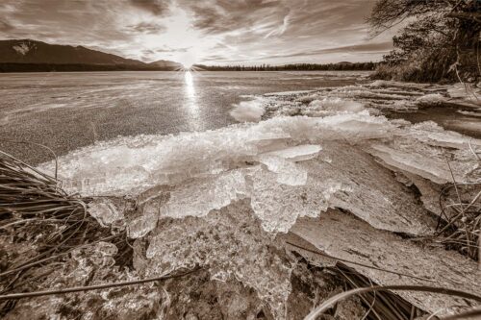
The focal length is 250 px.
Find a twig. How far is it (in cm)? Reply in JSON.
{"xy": [359, 262], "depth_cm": 62.2}
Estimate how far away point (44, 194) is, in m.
0.73
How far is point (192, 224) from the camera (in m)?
0.70
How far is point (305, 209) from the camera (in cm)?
73.1
